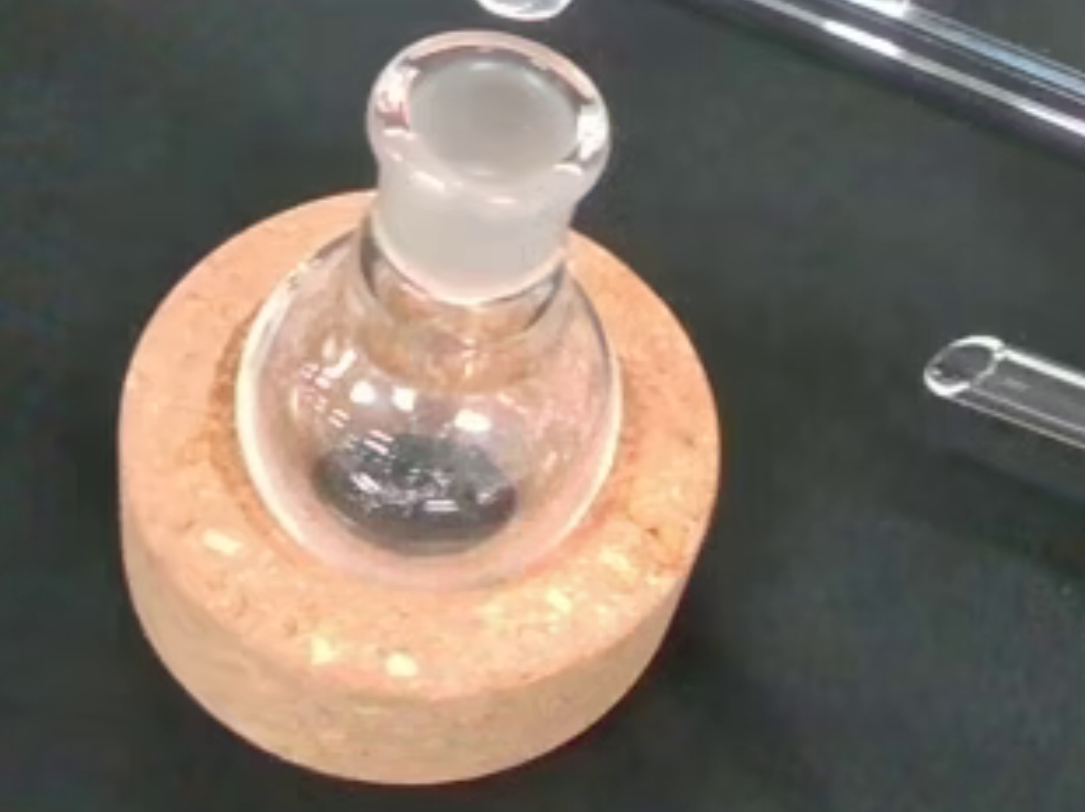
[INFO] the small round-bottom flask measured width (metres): 0.043
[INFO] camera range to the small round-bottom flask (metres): 0.255
